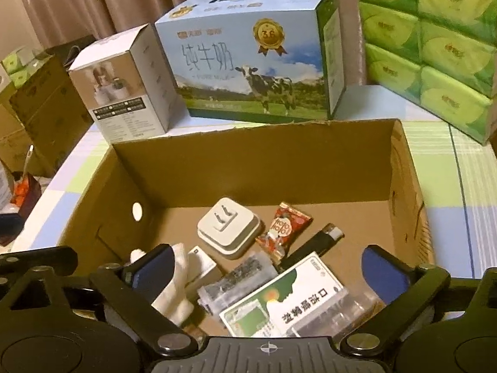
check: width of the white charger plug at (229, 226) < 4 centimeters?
No
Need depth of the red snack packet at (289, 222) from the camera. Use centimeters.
37.7
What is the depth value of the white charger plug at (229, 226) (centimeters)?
37.3
